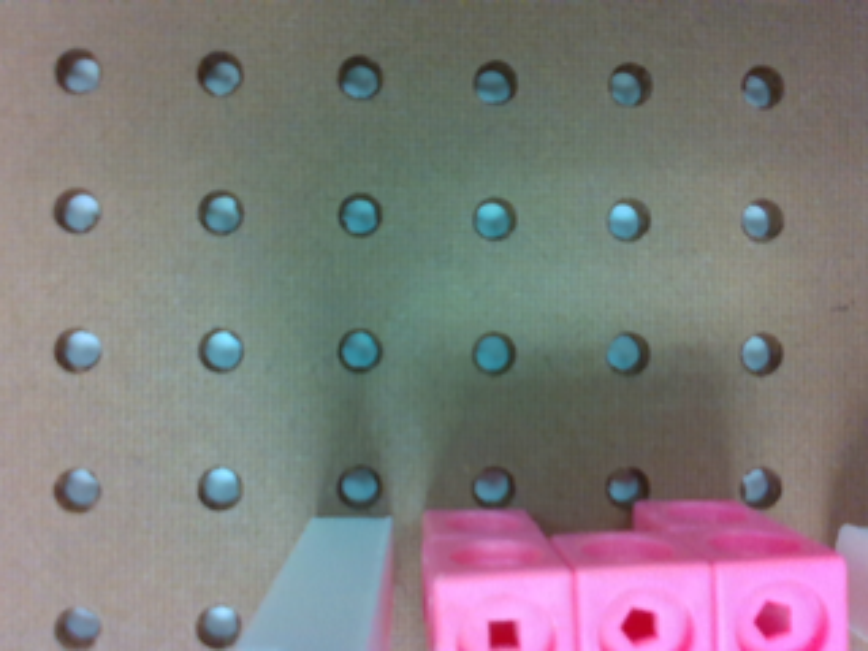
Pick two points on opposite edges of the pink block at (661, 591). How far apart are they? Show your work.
Actual span: about 1.9 cm
Endpoints: (576, 591), (712, 591)
Span in pixels = 712 - 576 = 136 px
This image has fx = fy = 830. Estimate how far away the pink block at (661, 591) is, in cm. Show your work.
Distance from the camera = focal length * actual span / span in pixels = 830 * 1.9 / 136 = 11.6 cm
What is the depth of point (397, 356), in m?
0.155
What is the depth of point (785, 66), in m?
0.159
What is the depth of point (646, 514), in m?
0.150
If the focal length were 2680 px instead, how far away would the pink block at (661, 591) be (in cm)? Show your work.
Distance from the camera = focal length * actual span / span in pixels = 2680 * 1.9 / 136 = 37.4 cm
